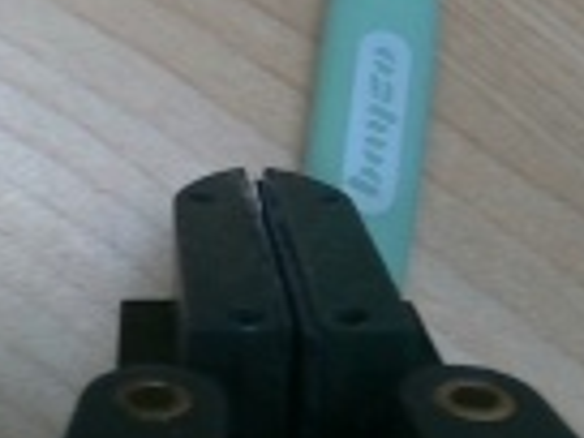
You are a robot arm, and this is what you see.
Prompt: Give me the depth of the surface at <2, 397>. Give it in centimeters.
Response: 10.8cm

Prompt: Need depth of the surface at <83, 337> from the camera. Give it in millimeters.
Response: 112mm

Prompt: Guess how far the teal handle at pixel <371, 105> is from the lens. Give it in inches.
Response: 4.8in

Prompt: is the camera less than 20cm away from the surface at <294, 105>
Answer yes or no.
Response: Yes

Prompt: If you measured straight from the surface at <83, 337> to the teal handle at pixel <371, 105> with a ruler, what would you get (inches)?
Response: 1.8in

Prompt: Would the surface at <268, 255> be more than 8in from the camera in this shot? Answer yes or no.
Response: No

